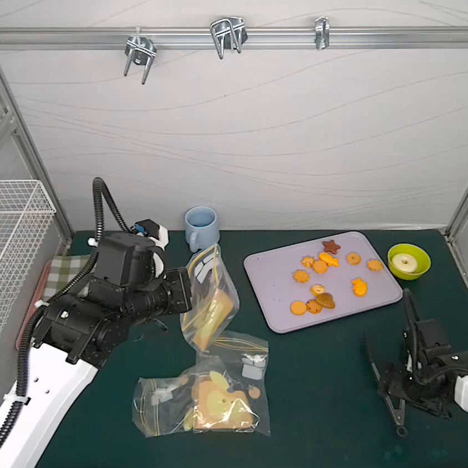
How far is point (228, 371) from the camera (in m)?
0.911
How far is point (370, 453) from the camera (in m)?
0.833
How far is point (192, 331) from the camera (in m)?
0.702
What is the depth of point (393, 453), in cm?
84.0
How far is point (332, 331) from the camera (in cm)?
99.6
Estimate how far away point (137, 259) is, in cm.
50.5
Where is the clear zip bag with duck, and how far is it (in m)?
(206, 397), 0.861 m
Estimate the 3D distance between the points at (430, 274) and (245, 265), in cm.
49.9
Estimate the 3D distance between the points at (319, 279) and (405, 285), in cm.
23.3
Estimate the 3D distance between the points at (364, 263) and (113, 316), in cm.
84.9
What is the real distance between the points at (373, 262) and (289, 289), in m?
0.262
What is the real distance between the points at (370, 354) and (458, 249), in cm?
56.3
